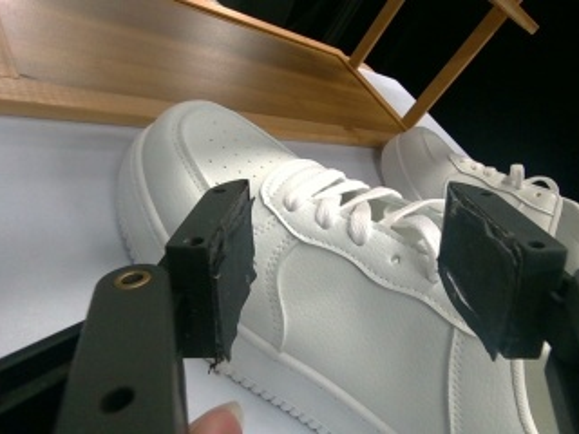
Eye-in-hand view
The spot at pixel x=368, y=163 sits sixteen inches from the camera.
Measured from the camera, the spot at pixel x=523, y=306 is three inches away.
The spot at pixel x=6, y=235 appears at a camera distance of seven inches.
